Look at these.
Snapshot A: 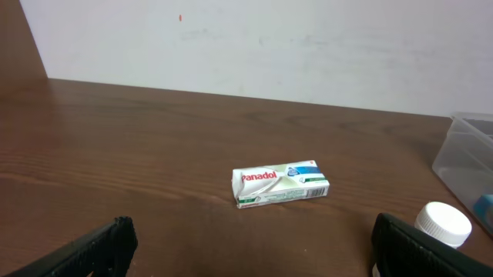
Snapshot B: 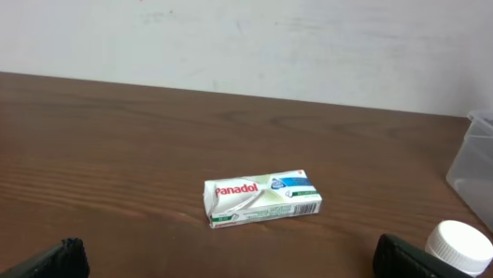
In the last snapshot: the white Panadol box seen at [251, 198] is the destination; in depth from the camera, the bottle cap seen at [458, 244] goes farther
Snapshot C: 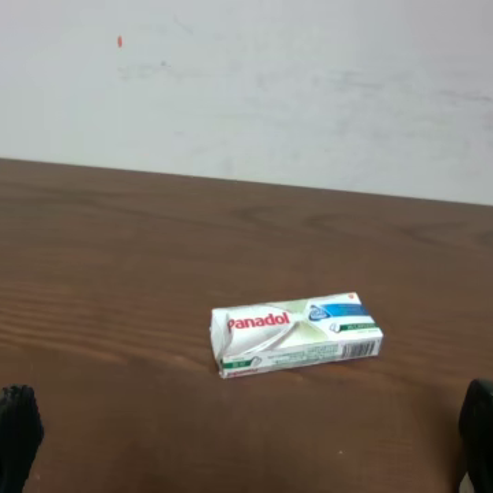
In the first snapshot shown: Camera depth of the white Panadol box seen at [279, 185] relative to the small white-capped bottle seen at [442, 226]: farther.
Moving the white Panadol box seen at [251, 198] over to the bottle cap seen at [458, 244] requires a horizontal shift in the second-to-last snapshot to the right.
